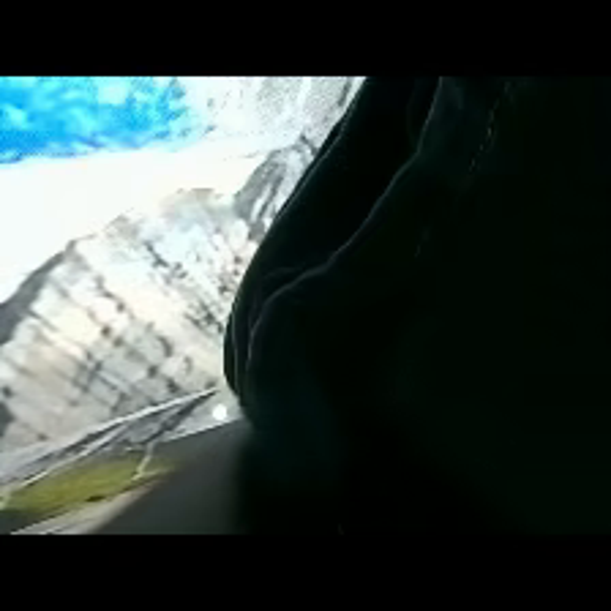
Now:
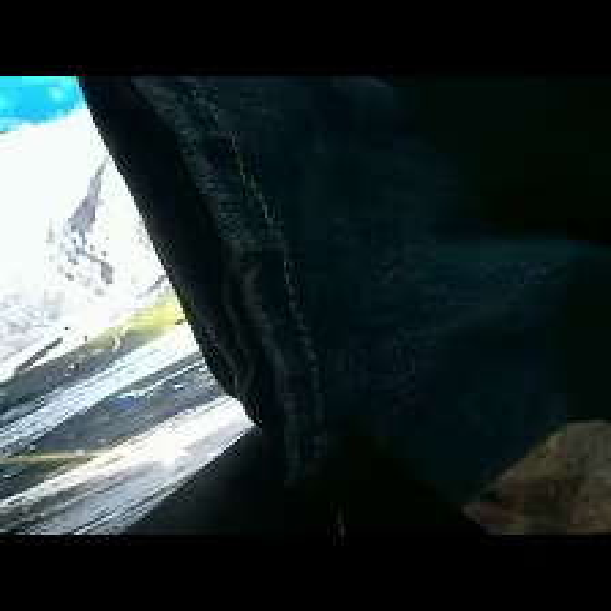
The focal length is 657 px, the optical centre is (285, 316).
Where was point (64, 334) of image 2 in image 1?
out of view
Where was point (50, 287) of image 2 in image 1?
out of view
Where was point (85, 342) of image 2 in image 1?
out of view
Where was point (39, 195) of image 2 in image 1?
out of view
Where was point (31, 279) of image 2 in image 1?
out of view
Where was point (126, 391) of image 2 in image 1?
out of view
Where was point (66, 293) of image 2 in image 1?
out of view
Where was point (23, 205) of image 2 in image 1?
out of view
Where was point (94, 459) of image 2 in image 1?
out of view
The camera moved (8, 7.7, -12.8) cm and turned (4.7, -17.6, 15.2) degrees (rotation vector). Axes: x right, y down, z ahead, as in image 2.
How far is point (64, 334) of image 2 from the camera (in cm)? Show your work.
In image 1: out of view, so can't triangulate
Depth ≈ 31.4 cm
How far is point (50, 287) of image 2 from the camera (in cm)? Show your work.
In image 1: out of view, so can't triangulate
Depth ≈ 30.7 cm
